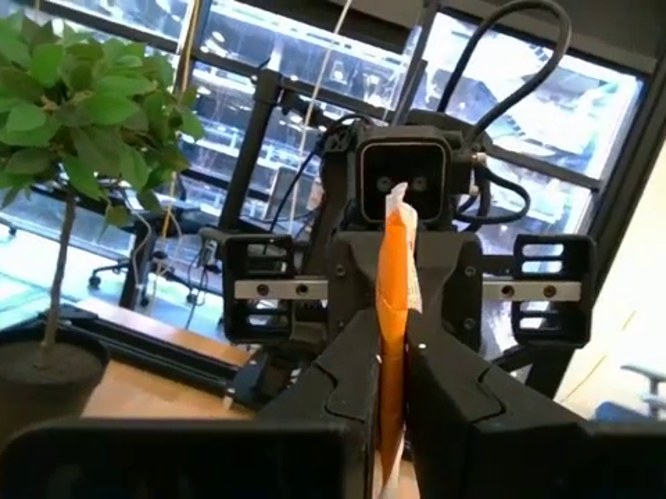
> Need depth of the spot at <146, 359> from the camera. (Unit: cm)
68.5 centimeters.
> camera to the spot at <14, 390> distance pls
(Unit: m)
0.420 meters.
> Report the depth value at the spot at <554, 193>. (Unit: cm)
330.5 centimeters.
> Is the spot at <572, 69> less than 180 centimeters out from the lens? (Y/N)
N.
